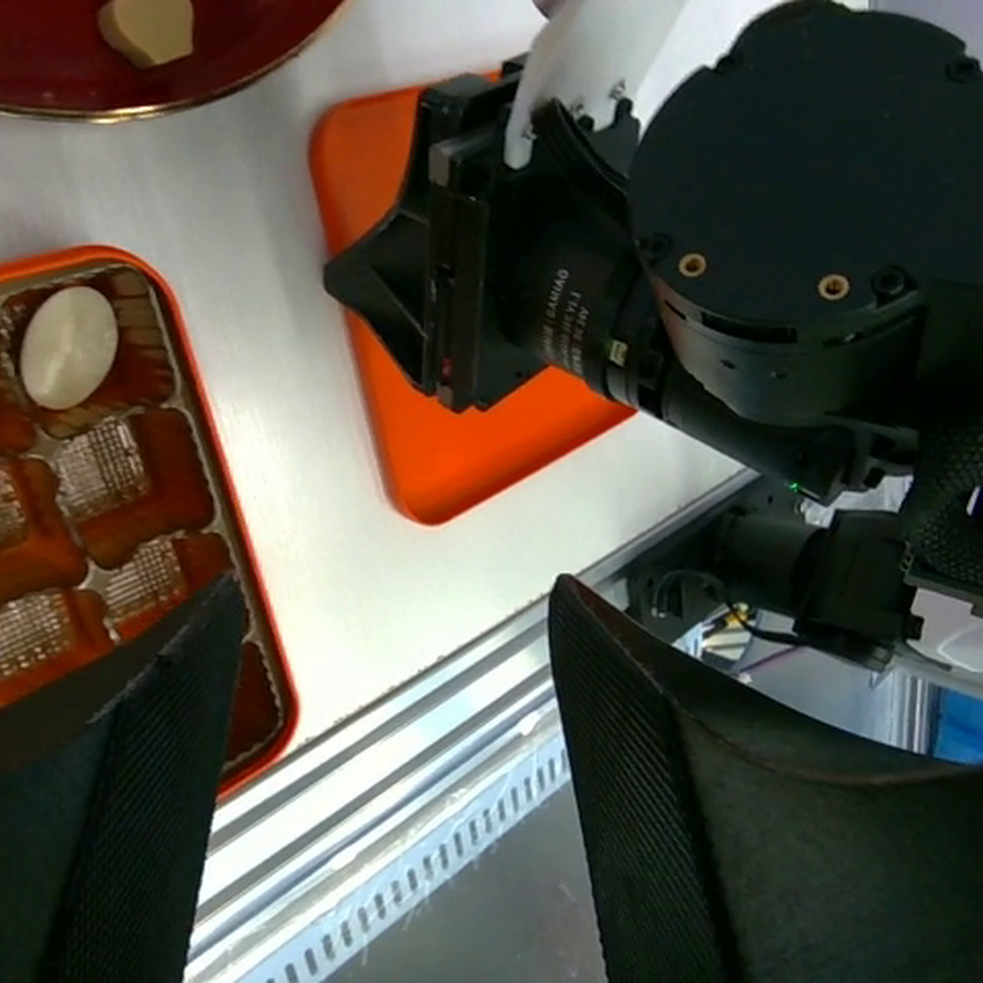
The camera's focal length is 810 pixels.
- Distance between end-effector fingertips and the round dark-red plate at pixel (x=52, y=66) (mm)? A rough figure will do.
- about 211 millimeters
